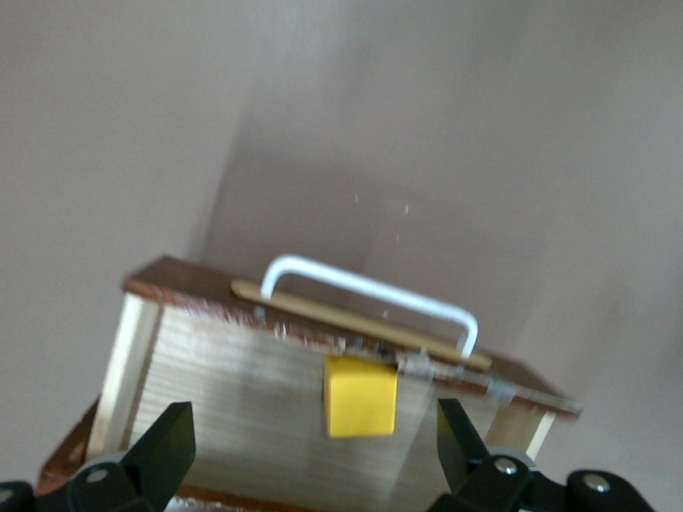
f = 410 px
Compute the lateral displacement of the white handle from the center of the fingertips. I need it in centimeters. Return JSON. Positive means left.
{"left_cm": 2.6}
In the photo, does the yellow block appear to the left of the hand? Return JSON.
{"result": false}
Along the approach direction, how far is the yellow block past the fingertips in centimeters? Return JSON.
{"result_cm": 12.3}
up or down in the cam view to aim at the white handle
Return JSON.
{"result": "up"}
How far is it, along the gripper's heading, from the fingertips to the white handle in centimeters? Return JSON.
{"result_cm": 12.8}
